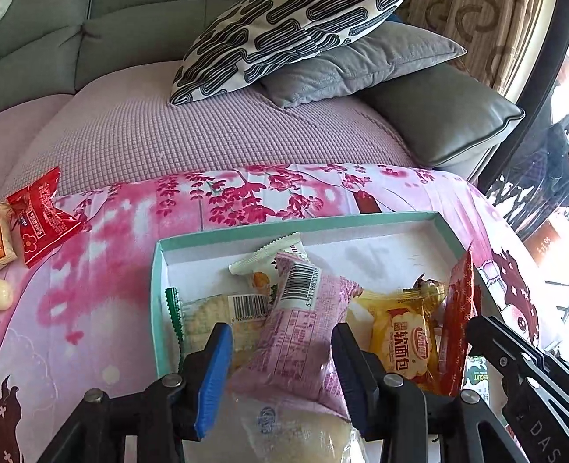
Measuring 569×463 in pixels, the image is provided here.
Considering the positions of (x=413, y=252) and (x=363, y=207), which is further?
(x=363, y=207)

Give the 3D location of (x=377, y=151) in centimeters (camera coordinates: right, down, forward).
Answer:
(15.1, -13.4, 41.1)

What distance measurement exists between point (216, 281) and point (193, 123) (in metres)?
0.25

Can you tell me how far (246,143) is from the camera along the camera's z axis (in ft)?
1.11

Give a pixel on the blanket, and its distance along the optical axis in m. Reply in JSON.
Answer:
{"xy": [114, 267], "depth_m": 0.194}

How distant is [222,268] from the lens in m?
0.21

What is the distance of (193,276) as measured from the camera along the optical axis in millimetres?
202

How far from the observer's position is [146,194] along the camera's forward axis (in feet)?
0.82

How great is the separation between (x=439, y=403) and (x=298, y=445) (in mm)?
73

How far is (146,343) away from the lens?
0.16 metres

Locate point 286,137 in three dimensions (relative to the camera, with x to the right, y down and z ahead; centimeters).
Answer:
(0.3, -13.0, 35.7)

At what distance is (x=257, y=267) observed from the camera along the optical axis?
196 millimetres

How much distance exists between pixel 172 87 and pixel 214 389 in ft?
1.50

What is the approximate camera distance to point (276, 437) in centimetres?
10.2

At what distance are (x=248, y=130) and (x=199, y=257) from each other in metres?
0.21

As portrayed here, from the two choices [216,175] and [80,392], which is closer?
[80,392]

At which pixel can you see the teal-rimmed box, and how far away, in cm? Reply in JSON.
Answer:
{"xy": [158, 293], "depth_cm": 16.6}

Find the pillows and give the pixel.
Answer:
[294,26]

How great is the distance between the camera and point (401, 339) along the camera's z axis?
0.15 m

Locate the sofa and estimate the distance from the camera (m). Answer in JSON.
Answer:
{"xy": [193, 135], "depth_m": 0.330}

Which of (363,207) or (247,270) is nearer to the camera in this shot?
(247,270)
